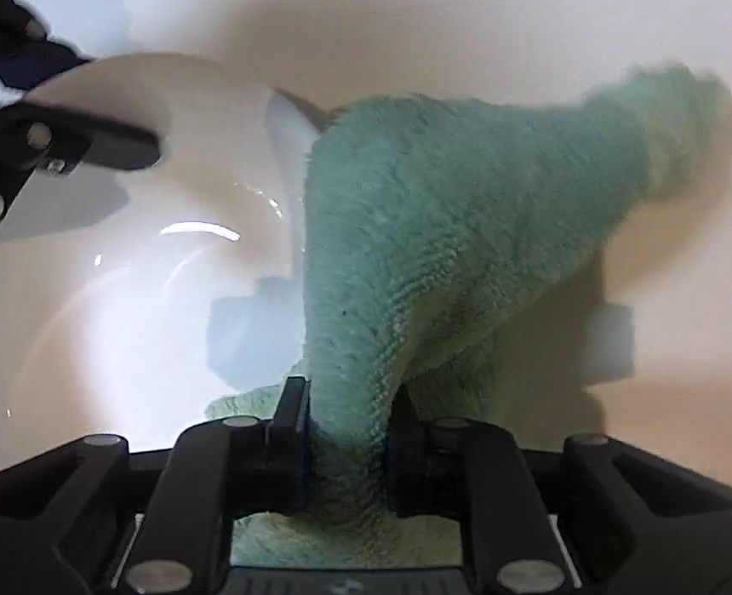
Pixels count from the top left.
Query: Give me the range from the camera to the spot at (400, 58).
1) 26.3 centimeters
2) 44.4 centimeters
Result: 1
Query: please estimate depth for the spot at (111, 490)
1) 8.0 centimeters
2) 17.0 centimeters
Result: 1
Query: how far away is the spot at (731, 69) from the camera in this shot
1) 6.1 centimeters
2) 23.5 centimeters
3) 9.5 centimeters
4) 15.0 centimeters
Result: 2
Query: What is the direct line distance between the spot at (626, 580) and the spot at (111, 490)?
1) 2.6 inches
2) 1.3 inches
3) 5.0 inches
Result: 1
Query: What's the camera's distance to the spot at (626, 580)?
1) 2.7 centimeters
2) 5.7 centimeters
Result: 2
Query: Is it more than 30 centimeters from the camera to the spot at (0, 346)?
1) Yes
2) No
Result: 2
